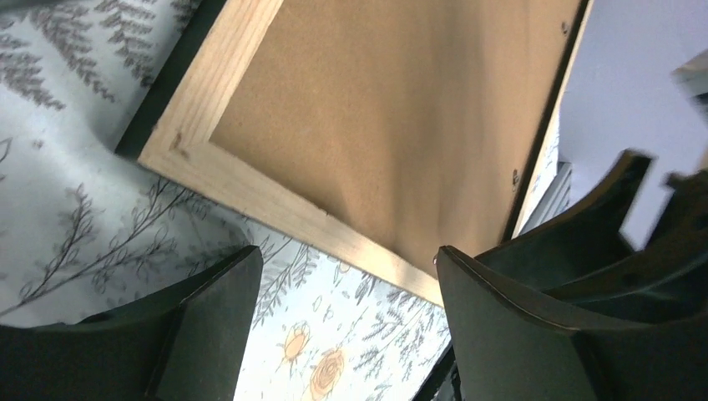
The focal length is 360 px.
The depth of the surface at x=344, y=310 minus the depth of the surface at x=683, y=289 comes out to 6.9cm.
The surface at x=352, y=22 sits 15.8cm from the camera.
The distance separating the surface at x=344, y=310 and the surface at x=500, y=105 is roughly 21.2cm.
